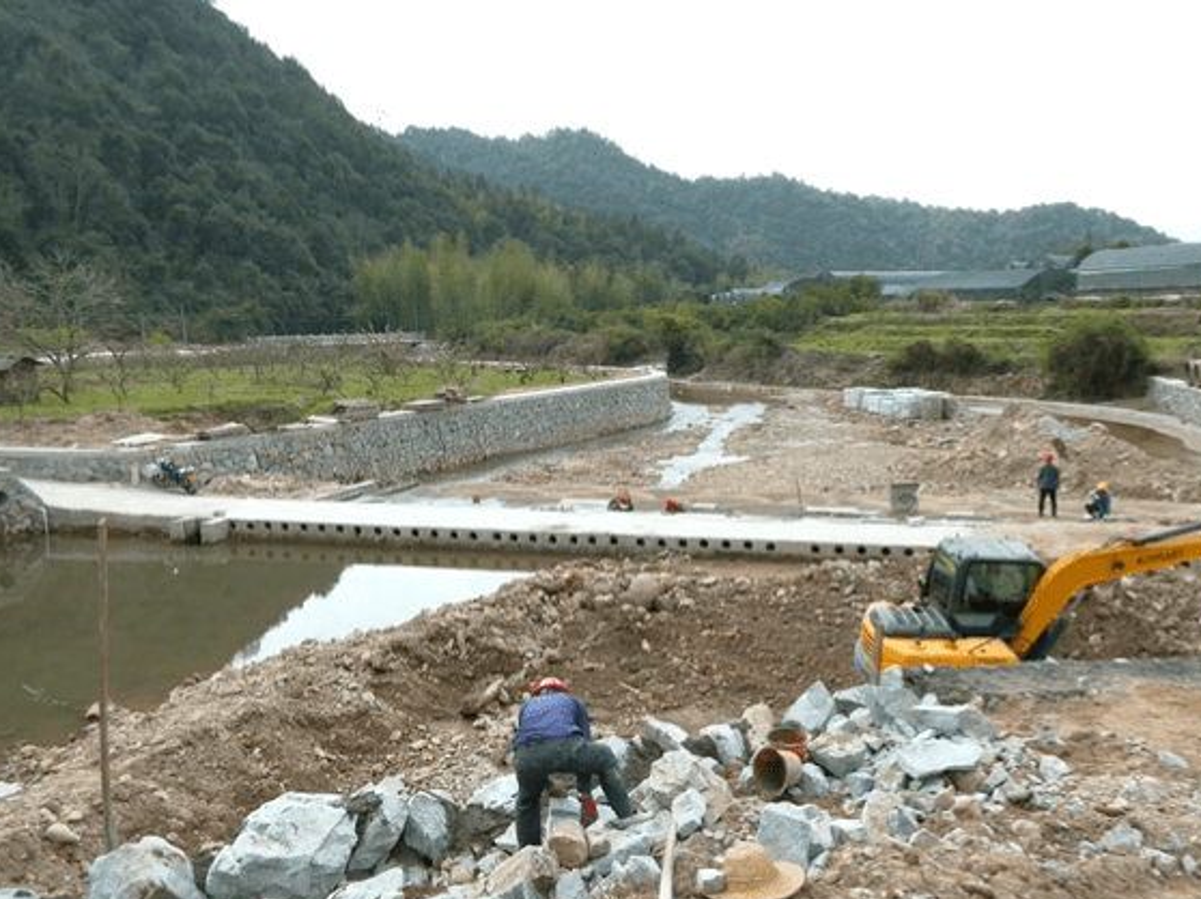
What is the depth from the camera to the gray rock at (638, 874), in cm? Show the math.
Opposite edges: (612, 872), (660, 872)
Real size across the view ≈ 26.2 cm
Size in the image = 660 - 612 = 48 px
Focal length ≈ 1000 px
Depth = focal length * real size / size in the image = 1000 * 26.2 / 48 = 545.8 cm
